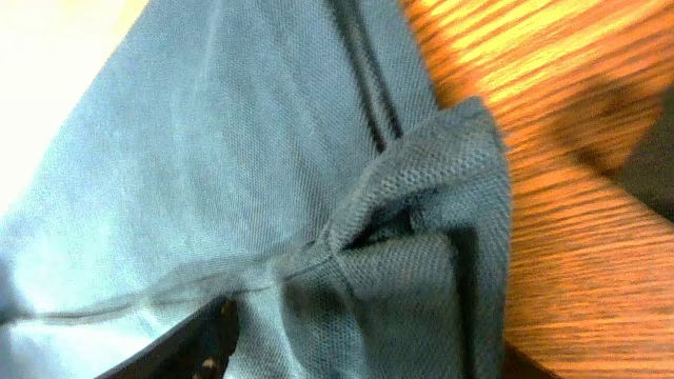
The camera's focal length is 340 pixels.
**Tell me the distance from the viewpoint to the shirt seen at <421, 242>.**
8.0 cm.

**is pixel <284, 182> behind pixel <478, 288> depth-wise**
yep

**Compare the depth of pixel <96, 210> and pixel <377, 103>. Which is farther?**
Pixel <96, 210> is deeper.

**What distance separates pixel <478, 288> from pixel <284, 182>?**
~6.0 cm

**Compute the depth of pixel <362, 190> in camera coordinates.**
I'd estimate 8.5 cm.

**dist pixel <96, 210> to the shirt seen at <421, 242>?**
My estimate is 15.8 cm.

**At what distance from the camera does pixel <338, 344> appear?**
Roughly 9.5 cm.

